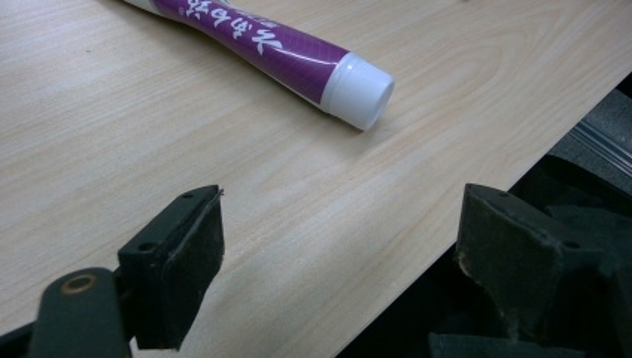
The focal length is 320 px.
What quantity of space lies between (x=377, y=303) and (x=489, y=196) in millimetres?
58

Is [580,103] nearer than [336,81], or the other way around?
[336,81]

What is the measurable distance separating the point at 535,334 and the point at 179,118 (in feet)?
0.491

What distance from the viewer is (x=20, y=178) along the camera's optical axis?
0.414ft

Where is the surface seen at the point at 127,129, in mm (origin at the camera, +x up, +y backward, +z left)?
(22, -143, 84)

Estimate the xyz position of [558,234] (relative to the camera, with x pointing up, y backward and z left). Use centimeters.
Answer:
(-1.1, -6.5, -4.9)

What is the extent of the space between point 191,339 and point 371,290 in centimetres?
6.4

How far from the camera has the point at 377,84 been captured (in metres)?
0.136

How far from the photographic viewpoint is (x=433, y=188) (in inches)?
5.74

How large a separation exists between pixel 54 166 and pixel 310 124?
0.109m

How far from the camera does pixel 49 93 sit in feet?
0.487

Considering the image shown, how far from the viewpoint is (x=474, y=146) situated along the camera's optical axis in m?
0.161

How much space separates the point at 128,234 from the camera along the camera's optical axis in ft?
0.394

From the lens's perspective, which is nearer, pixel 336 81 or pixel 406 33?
pixel 336 81

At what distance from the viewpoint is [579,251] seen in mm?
60

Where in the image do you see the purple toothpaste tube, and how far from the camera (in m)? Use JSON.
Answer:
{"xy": [298, 57], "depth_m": 0.140}

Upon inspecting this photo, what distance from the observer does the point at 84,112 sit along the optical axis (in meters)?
0.145

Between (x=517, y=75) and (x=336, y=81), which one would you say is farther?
(x=517, y=75)
